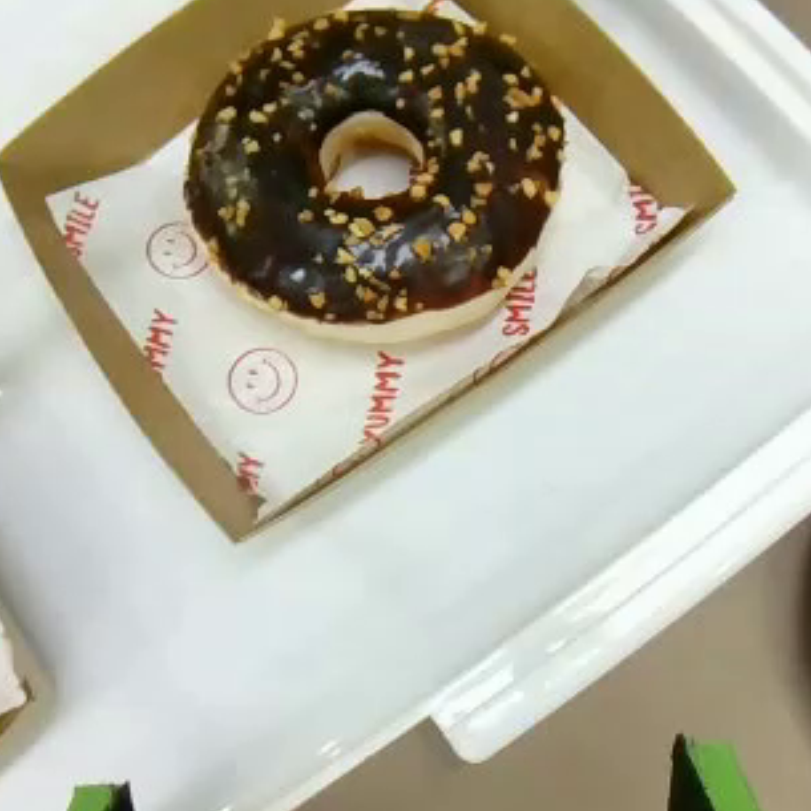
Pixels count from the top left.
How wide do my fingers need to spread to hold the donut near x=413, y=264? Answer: Approx. 90 mm.
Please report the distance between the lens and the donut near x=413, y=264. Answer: Approx. 209 mm.
